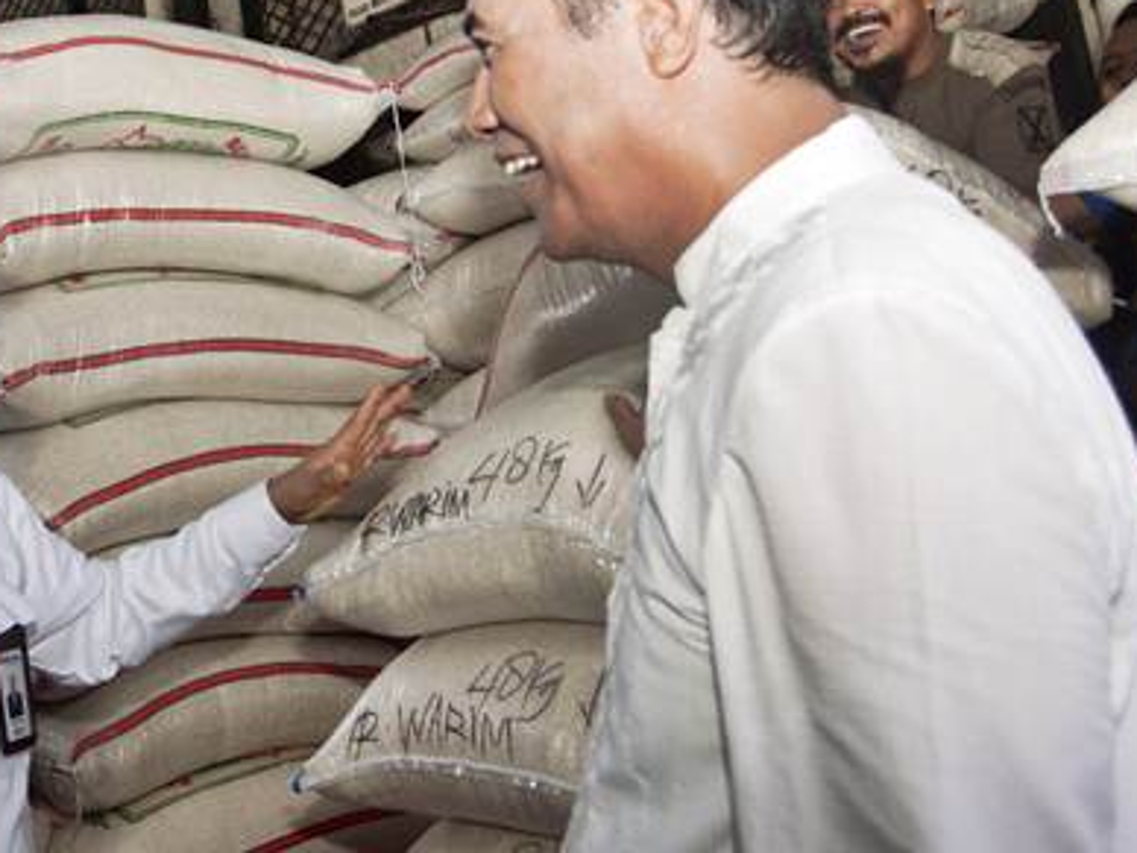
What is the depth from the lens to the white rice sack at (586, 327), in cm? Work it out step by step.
Opposite edges: (482, 370), (671, 289)
Real size across the line of sight ≈ 33.2 cm
Apparent size = √((671 − 482)² + (370 − 289)²) = 206 px
Focal length ≈ 1400 px
Depth = focal length × real size / apparent size = 1400 × 33.2 / 206 = 225.6 cm
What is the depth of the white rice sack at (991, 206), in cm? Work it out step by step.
Opposite edges: (867, 108), (1103, 324)
Real size across the line of sight ≈ 40.5 cm
Apparent size = √((1103 − 867)² + (324 − 108)²) = 320 px
Depth = focal length × real size / apparent size = 1400 × 40.5 / 320 = 177.2 cm
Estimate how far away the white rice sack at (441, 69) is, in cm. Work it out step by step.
Opposite edges: (395, 97), (477, 49)
Real size across the line of sight ≈ 20.3 cm
Apparent size = √((477 − 395)² + (97 − 49)²) = 95 px
Depth = focal length × real size / apparent size = 1400 × 20.3 / 95 = 299.2 cm
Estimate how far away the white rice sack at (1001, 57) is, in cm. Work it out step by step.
Opposite edges: (948, 45), (1049, 66)
Real size across the line of sight ≈ 18.9 cm
Apparent size = √((1049 − 948)² + (66 − 45)²) = 103 px
Depth = focal length × real size / apparent size = 1400 × 18.9 / 103 = 256.9 cm
